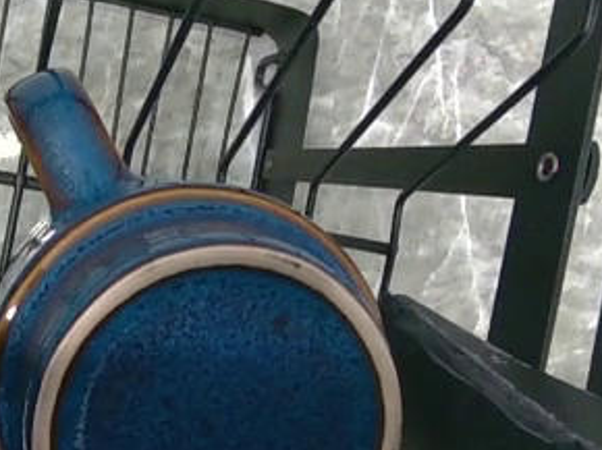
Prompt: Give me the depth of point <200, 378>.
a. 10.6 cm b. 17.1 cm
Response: a

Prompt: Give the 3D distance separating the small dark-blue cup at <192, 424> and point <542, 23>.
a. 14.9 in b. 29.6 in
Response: a

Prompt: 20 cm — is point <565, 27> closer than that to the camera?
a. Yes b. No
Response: a

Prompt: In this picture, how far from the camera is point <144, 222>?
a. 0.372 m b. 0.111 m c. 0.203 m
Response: b

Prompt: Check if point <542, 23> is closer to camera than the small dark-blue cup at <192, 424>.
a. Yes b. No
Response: b

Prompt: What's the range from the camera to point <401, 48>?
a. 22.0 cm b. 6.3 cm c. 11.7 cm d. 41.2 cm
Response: d

